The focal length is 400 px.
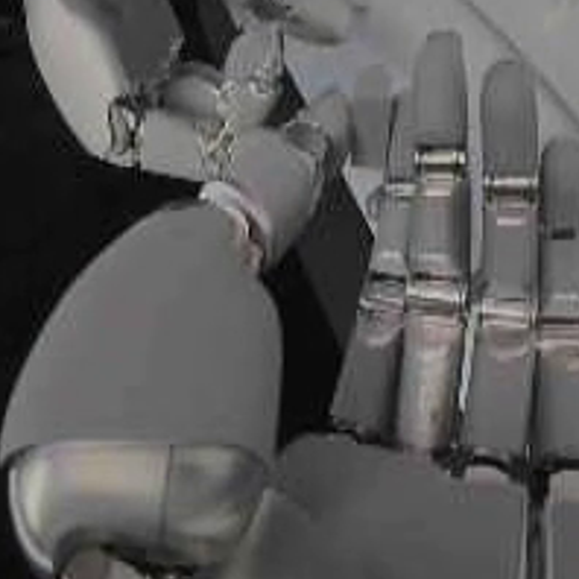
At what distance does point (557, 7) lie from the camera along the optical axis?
0.110m

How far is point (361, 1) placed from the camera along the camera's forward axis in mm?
214

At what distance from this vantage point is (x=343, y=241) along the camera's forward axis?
348 mm

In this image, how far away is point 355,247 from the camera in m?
0.331

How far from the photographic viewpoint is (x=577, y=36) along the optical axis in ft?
0.351

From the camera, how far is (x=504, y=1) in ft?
0.428

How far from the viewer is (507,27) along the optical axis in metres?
0.134

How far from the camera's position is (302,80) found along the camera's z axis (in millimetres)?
329

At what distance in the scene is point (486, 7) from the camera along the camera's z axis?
0.140m
